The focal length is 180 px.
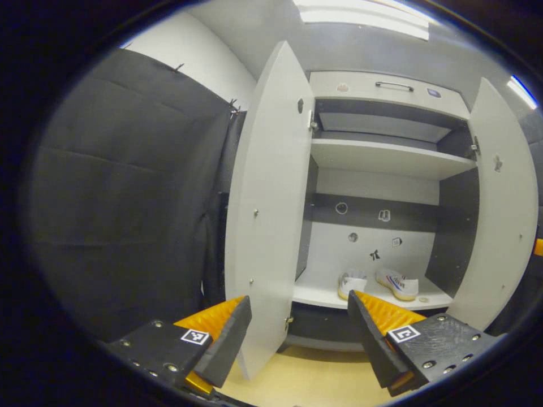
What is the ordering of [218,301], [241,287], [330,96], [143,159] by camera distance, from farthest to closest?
[218,301] > [143,159] > [330,96] > [241,287]

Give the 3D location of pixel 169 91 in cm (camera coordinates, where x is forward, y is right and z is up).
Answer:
(72.1, -61.6, 72.3)

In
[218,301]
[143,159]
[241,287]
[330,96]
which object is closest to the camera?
[241,287]

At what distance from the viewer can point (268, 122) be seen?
205mm

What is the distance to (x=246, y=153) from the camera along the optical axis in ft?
0.580

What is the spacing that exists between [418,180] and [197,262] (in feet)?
4.162

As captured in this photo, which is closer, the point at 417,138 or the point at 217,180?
the point at 417,138

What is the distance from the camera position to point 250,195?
193 millimetres

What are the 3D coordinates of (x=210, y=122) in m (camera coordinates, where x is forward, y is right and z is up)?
(1.103, -0.442, 0.635)

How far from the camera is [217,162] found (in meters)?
1.209

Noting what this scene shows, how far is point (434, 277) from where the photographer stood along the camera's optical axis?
1.168 feet

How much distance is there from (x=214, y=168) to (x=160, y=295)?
100.1 cm

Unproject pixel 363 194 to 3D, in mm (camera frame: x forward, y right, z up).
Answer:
(571, 319, 38)

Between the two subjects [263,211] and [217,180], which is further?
[217,180]

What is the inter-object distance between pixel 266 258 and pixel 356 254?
47.2cm

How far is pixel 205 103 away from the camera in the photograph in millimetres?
1011

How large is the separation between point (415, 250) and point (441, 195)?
0.248m

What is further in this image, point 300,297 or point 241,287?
point 300,297

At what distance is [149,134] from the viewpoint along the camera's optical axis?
708 mm

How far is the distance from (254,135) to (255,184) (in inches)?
2.40

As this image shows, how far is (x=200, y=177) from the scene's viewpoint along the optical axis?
1.093m

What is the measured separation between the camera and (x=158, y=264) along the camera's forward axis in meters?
0.797

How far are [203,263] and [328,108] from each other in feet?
3.879
